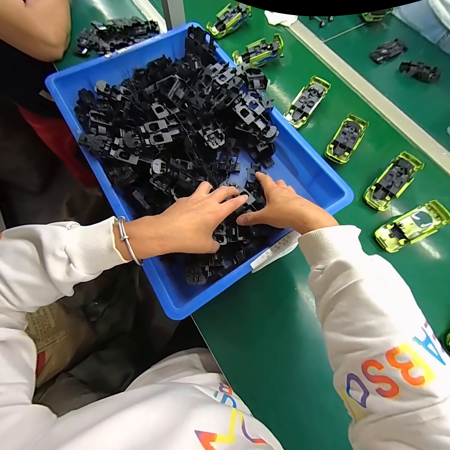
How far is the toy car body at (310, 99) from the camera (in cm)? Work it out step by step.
Edge pixels: (323, 79), (290, 124)
True span: about 13.8 cm
Span in pixels = sqrt((323 - 290)^2 + (124 - 79)^2) = 56 px
Focal length: about 200 px
Distance from the camera = focal length * true span / span in pixels = 200 * 13.8 / 56 = 49.3 cm
